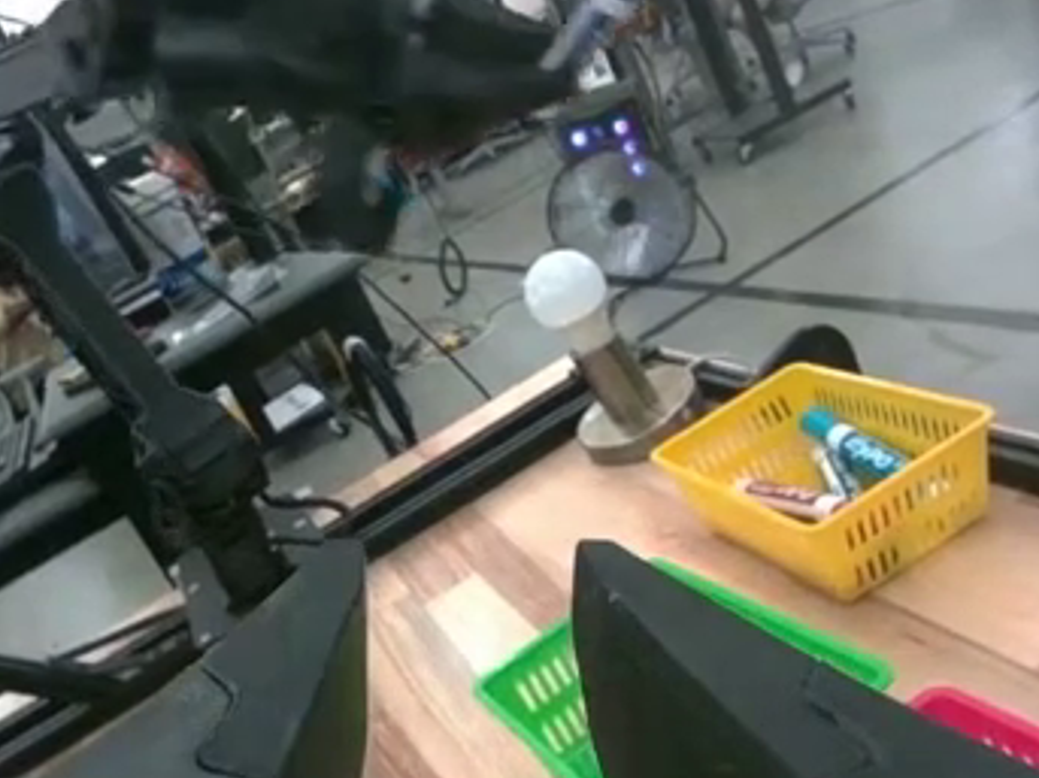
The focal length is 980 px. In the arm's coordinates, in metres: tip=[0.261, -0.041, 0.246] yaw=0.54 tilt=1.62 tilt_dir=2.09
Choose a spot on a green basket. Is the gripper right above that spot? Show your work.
Green basket: pixel (531, 688)
Spot straight below the gripper: below the picture
Offset right in the picture ~ -0.034 m
Offset up in the picture ~ 0.306 m
Picture right, in the arm's axes = (cos(yaw), sin(yaw)) = (cos(0.54), sin(0.54)) = (0.858, 0.514)
Picture up, in the arm's axes = (-sin(yaw), cos(yaw)) = (-0.514, 0.858)
Move = offset right * picture right + offset up * picture up = -0.034 * (0.858, 0.514) + 0.306 * (-0.514, 0.858) = (-0.186, 0.245) m
Goal = tip + move = (0.261, -0.041) + (-0.186, 0.245) = (0.075, 0.204) m
Length of the move = sqrt((-0.186)**2 + 0.245**2) = 0.308 m
Lined up (within 0.02 m)? 0.308 >= 0.02, so no
